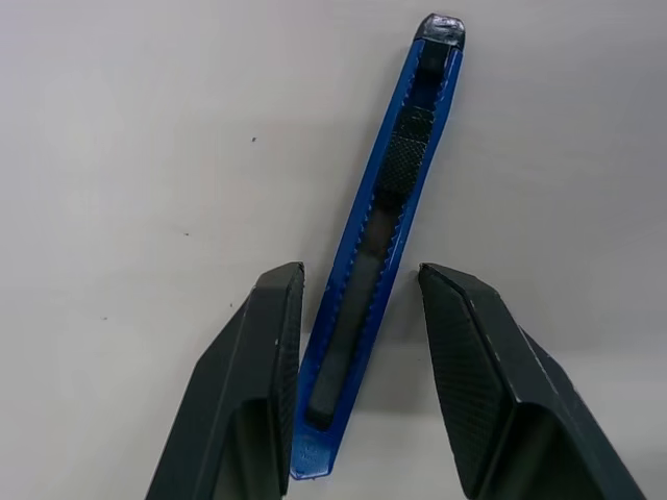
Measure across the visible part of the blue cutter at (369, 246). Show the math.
Actual size ≈ 1.5 cm
Opposite edges: (342, 237), (400, 256)
Size in pixels = √((400 − 342)² + (256 − 237)²) = 61 px
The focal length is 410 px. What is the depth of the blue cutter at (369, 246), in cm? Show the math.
Distance = focal length × actual size / size in pixels = 410 × 1.5 / 61 = 10.1 cm
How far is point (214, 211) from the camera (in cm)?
11.9
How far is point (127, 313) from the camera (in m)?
0.116
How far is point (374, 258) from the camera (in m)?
0.103
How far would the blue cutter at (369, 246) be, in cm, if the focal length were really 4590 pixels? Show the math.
Distance = focal length × actual size / size in pixels = 4590 × 1.5 / 61 = 112.9 cm
